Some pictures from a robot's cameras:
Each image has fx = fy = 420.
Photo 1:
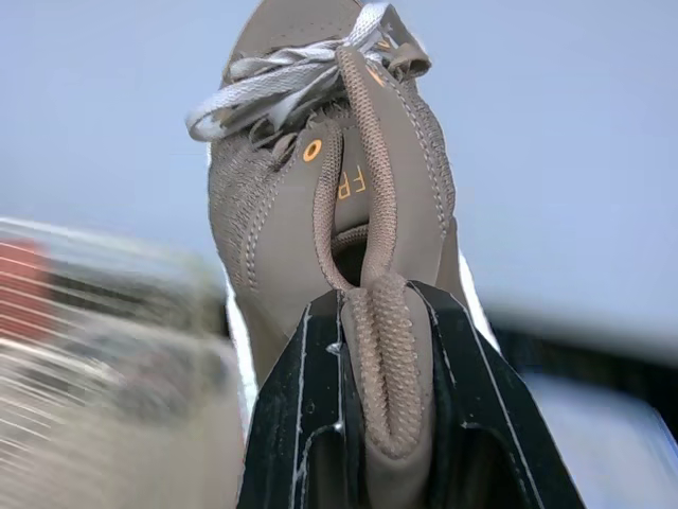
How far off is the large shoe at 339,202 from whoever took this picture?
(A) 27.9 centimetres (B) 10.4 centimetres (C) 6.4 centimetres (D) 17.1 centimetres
B
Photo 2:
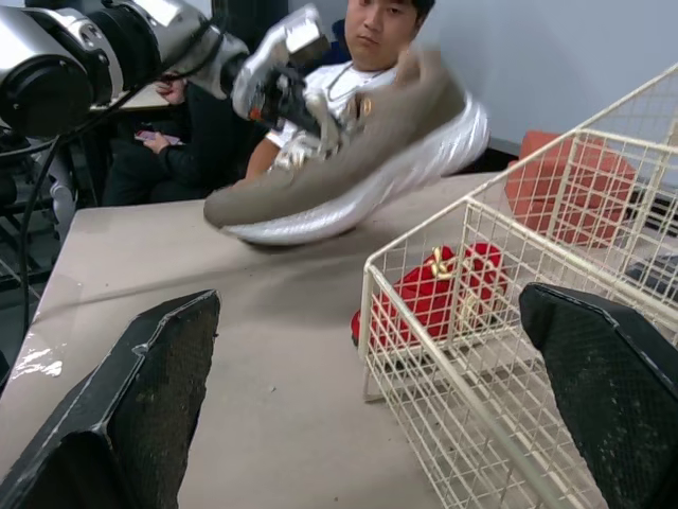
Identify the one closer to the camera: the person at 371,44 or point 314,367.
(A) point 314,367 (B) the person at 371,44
A
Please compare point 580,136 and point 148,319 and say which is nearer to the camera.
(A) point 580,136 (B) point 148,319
B
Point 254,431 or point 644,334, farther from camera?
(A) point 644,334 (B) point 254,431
B
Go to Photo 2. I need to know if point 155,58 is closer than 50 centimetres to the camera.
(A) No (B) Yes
B
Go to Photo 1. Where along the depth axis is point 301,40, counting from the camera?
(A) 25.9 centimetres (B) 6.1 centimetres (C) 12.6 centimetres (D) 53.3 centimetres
C
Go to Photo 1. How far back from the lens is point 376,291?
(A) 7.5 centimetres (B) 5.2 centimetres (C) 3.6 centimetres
A
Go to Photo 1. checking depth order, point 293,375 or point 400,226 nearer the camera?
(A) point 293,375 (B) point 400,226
A
